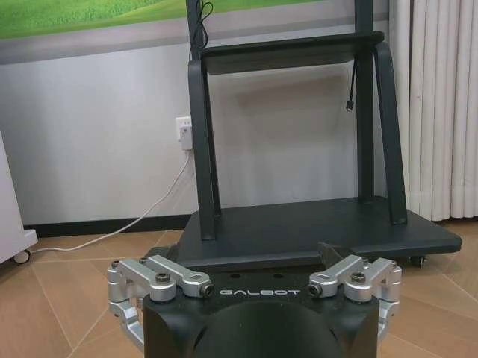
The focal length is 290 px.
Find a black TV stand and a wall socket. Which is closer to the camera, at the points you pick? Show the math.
Black TV stand: pixel (251, 238), depth ≈ 80.1 cm
Wall socket: pixel (183, 122), depth ≈ 108.6 cm
Compare the depths: 80.1 < 108.6
Closer to the camera: black TV stand
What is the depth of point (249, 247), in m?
0.749
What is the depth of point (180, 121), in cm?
108.8
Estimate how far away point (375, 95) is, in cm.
98.0
